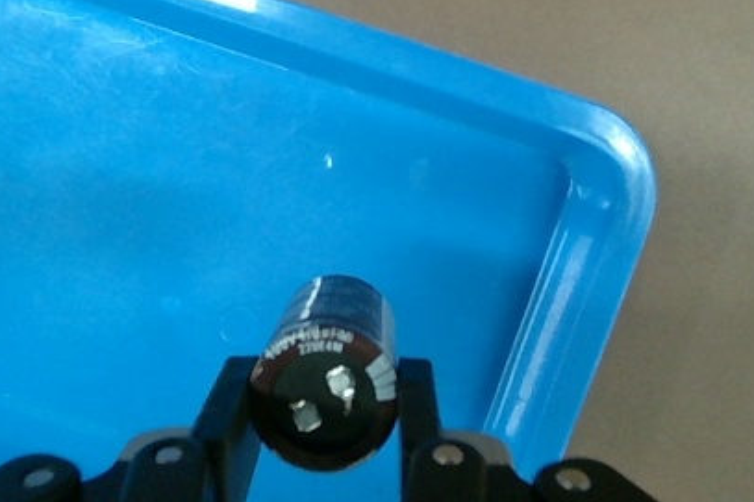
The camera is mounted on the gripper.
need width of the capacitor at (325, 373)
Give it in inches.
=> 1.1 inches
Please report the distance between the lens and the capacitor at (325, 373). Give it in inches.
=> 5.5 inches
